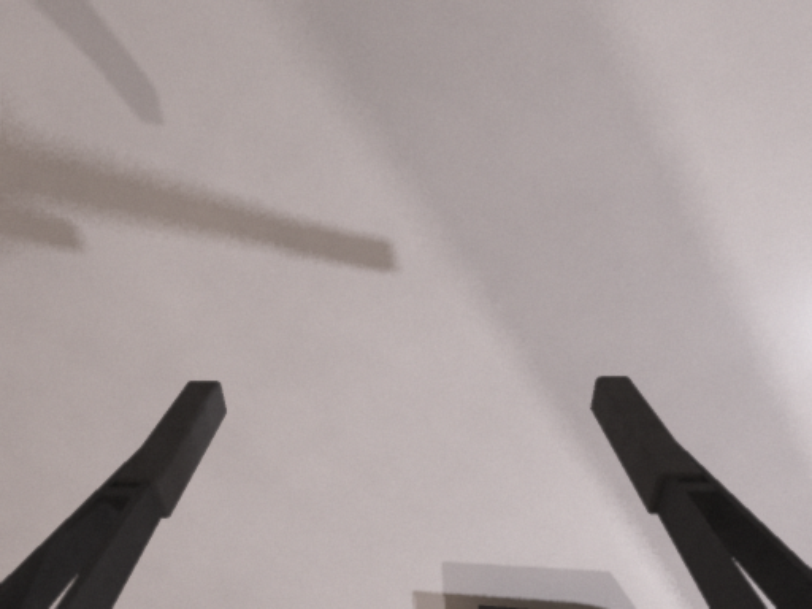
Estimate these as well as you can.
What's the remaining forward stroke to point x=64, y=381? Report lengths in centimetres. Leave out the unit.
7.6

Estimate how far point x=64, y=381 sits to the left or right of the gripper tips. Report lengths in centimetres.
left 13.9

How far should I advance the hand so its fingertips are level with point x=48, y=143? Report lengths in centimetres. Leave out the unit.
9.0

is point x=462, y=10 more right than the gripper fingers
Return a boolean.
true

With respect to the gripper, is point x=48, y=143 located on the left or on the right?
left

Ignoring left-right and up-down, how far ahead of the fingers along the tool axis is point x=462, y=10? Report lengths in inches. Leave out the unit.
2.9

